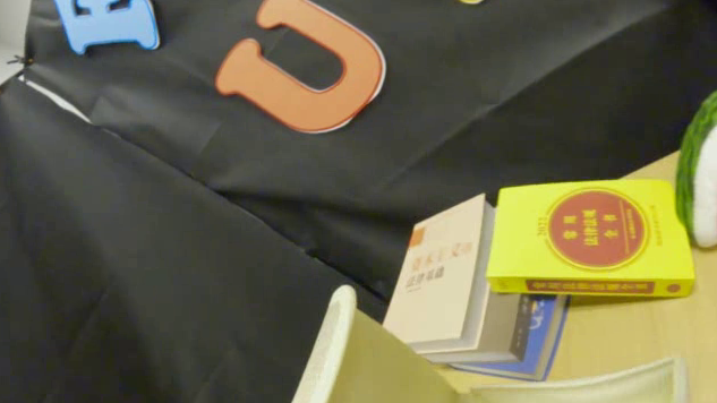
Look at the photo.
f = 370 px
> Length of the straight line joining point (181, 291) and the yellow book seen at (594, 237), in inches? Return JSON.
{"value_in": 33.3}
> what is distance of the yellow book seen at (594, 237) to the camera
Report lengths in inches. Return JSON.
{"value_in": 15.5}
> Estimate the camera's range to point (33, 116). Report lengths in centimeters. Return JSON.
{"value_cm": 76.4}
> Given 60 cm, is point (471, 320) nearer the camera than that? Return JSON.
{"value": true}
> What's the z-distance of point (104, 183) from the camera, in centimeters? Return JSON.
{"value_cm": 79.4}
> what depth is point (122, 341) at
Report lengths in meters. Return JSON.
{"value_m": 0.646}
